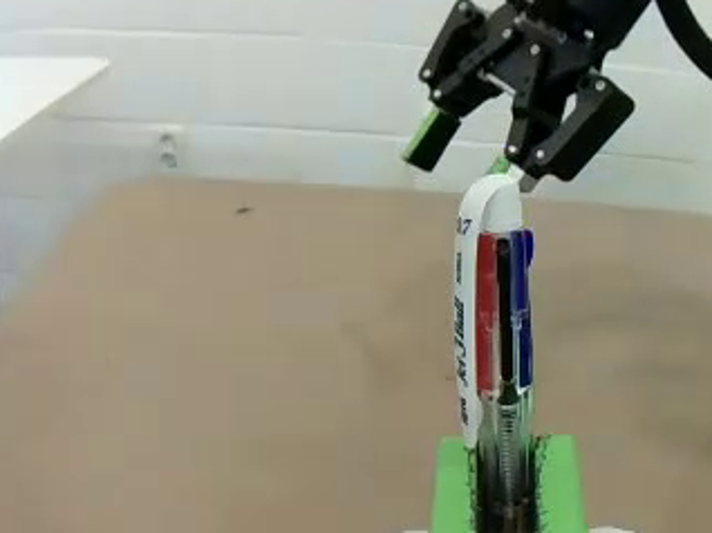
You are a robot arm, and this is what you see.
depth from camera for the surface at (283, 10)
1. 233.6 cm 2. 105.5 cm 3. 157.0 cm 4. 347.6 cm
3.
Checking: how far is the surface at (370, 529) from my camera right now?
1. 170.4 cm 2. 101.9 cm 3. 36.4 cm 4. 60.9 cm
3.
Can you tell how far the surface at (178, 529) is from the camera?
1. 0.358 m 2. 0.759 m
1.
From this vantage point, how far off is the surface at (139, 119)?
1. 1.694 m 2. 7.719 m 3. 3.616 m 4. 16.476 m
1.
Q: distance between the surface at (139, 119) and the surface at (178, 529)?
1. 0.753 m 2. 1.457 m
2.
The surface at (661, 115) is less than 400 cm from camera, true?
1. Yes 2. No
1.
